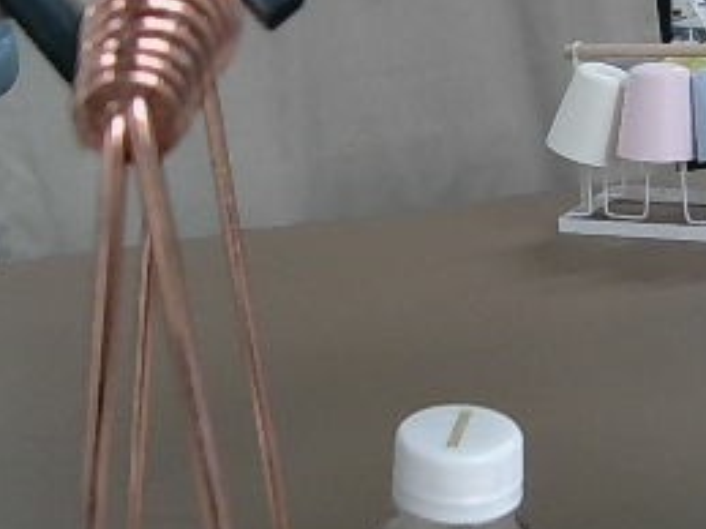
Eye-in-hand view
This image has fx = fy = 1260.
Q: The point at 42,342 closer than the point at 442,451? Write 1 for yes and 0 for no.
A: 0
Q: The point at 551,42 closer than the point at 276,268? Write 1 for yes and 0 for no.
A: 0
Q: The point at 39,230 closer than the point at 393,287? Write 1 for yes and 0 for no.
A: 0
Q: Estimate the distance from the camera to the point at 320,394. Use a full sentence.
A: From the viewpoint of this photo, the point at 320,394 is 35.8 in away.
Q: How much distance lies between the point at 551,42 and the point at 320,394, point to point? Use a full sentence.
A: Measured point to point, the point at 551,42 and the point at 320,394 are 46.4 in apart.
Q: In three-dimensional space, how far apart are the point at 42,342 and the point at 393,287? Use a full sentence.
A: A string stretched from the point at 42,342 to the point at 393,287 would measure 12.0 in.
